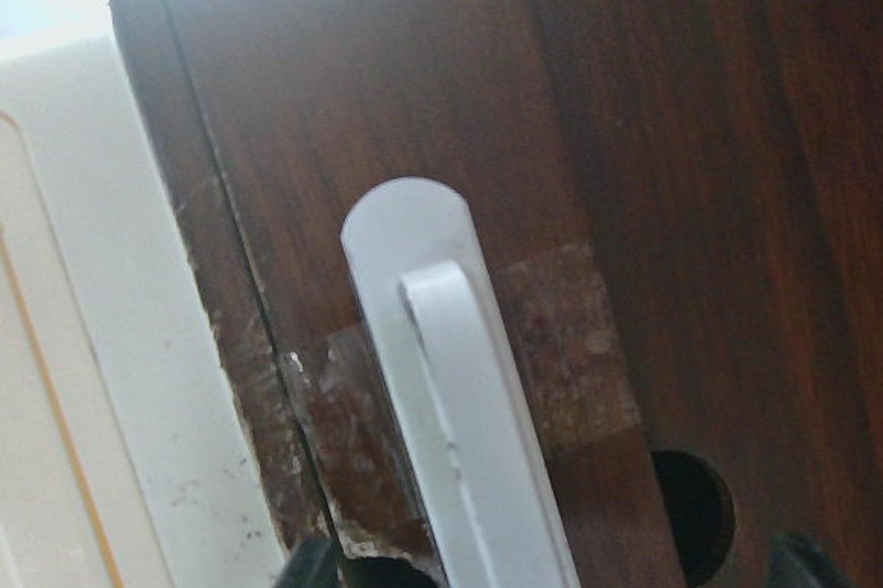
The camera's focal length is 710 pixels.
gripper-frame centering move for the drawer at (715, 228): Right: 0.044 metres and up: 0.067 metres.
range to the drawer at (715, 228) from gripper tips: 0.091 metres.
